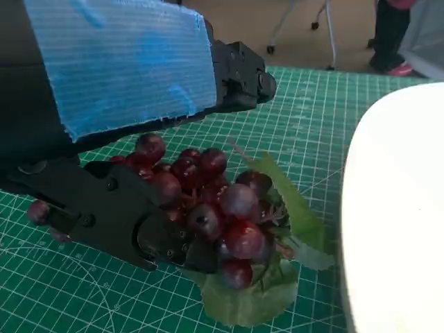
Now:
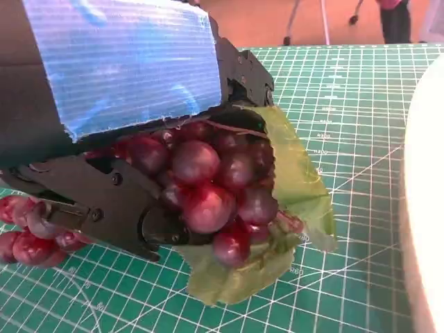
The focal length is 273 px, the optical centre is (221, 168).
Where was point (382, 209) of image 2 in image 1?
[332, 212]
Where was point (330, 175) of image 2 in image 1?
[295, 184]
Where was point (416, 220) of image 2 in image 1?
[344, 220]
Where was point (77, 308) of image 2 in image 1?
[86, 286]
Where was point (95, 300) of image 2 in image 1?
[101, 280]
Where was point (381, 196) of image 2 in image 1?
[332, 202]
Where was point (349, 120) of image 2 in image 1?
[313, 138]
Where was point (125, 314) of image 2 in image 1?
[128, 291]
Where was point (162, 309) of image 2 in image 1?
[159, 286]
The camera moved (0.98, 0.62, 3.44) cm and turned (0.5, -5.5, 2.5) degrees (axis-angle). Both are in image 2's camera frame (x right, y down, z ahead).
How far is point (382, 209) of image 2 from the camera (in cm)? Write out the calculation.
In image 1: (332, 212)
Lens distortion: small
With the camera's turn undone = (332, 212) rotated by (-0.5, 5.5, -2.5) degrees = (366, 211)
Shift in x = 366 - 382 = -16 px
Pixels from centre = 366 - 221 = 145 px
Depth = (focal length * move right - pixels from centre * move ahead) / shift = (273 * 0.98 - 145 * 3.44) / (-16) = (267.54 - 498.8) / (-16) = -231.26 / (-16) = 14.5 cm
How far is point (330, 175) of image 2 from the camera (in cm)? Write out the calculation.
In image 1: (295, 184)
Lens distortion: small
With the camera's turn undone = (295, 184) rotated by (-0.5, 5.5, -2.5) degrees = (325, 183)
Shift in y = 183 - 175 = 8 px, too small to triangulate
Depth by eye ≈ 16.4 cm
